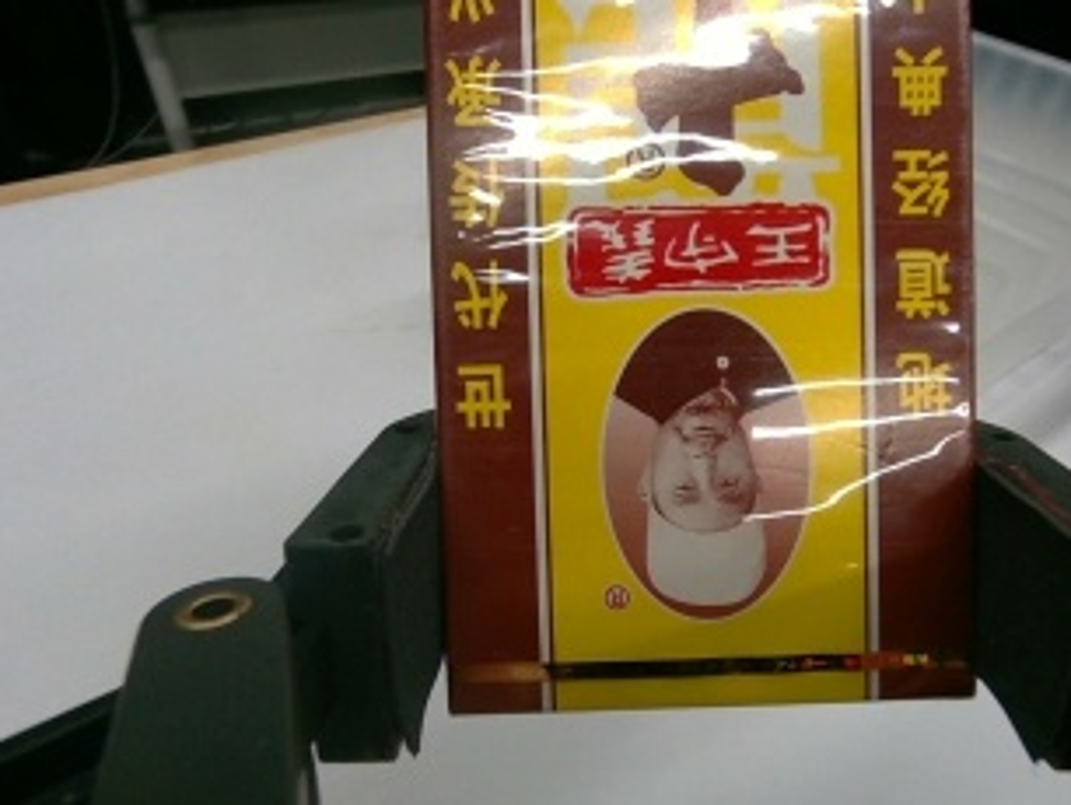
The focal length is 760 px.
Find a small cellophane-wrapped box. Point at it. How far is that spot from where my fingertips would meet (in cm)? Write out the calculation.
Where the fingertips would meet: at (684, 470), depth: about 11.4 cm
Small cellophane-wrapped box: at (705, 253), depth: about 7.7 cm
Ahead = object depth - fingertip depth = 7.7 - 11.4 = -3.7 cm
Right of the fingertips: about -0.1 cm
Down from the fingertips: about -2.4 cm
Total distance = sqrt(ahead^2 + right^2 + down^2) = sqrt((-3.7)^2 + (-0.1)^2 + (-2.4)^2) = 4.4 cm
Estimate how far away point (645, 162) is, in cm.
7.6
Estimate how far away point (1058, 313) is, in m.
0.290
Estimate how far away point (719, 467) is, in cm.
8.0
